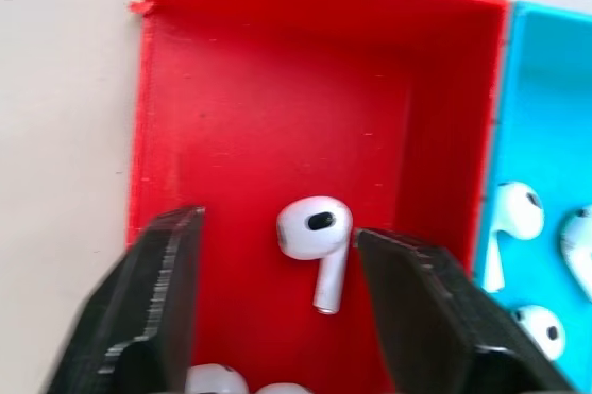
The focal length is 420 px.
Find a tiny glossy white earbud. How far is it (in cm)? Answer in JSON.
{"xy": [316, 239], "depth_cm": 9.8}
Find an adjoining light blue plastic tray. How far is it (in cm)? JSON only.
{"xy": [545, 168], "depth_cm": 12.3}
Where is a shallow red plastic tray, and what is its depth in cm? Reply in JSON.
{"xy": [270, 114], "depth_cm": 10.6}
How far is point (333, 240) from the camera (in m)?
0.099
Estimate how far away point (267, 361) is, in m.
0.108
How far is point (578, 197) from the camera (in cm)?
12.6
